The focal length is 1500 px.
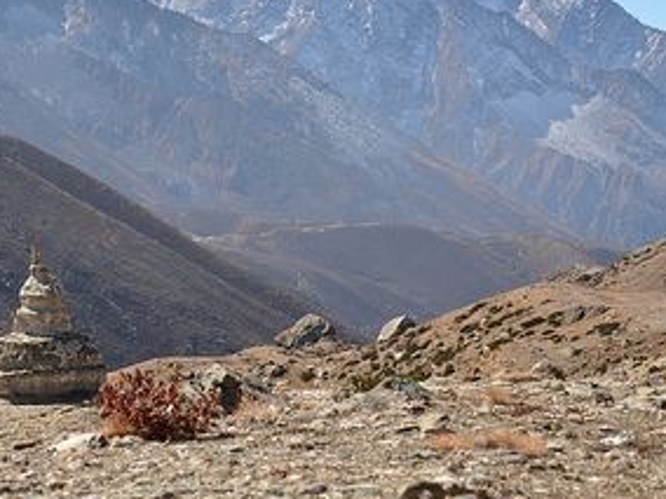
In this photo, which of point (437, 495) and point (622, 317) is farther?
point (622, 317)

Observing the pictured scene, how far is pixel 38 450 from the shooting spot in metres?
21.8

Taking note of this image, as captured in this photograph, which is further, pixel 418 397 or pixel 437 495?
pixel 418 397

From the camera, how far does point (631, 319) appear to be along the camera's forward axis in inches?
2317

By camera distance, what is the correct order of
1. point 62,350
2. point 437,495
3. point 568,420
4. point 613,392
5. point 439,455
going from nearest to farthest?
point 437,495 < point 439,455 < point 568,420 < point 613,392 < point 62,350

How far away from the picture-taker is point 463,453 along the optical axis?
66.1 feet

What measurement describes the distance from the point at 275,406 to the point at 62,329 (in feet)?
47.6

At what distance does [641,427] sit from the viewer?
959 inches

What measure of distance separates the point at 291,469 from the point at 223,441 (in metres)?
3.12

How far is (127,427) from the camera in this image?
2184 cm

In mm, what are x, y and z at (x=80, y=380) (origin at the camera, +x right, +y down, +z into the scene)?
(-6557, 3418, 39036)

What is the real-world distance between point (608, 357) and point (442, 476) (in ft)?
119

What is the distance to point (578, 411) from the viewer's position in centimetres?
2663

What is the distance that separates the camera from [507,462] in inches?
769

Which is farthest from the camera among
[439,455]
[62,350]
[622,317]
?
[622,317]

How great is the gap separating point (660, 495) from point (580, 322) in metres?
43.8

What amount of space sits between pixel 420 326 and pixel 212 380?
142 ft

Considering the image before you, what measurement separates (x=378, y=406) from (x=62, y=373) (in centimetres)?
1465

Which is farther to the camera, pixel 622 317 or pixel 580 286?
pixel 580 286

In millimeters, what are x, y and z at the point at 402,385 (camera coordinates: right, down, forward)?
(1370, 2709, 30352)

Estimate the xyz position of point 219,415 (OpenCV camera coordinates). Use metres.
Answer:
(-1.94, 2.83, 25.74)

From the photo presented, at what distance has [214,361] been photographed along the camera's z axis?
75775 millimetres

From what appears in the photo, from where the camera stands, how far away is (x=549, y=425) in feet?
78.3
